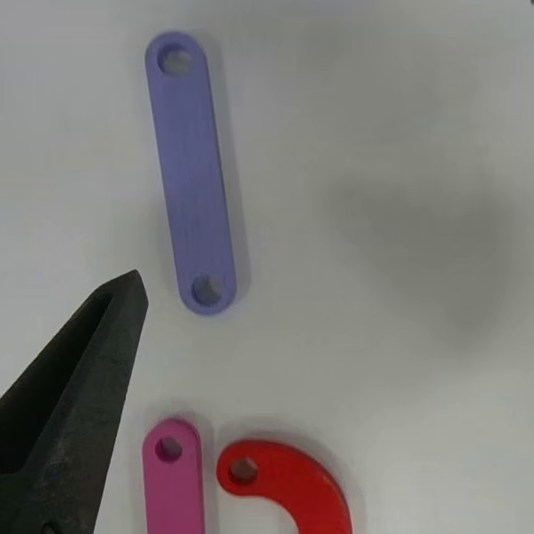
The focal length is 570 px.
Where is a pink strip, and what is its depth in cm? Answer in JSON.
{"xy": [171, 448], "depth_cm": 19.4}
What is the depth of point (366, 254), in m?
0.19
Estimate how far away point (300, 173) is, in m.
0.19
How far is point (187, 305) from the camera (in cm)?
18.4
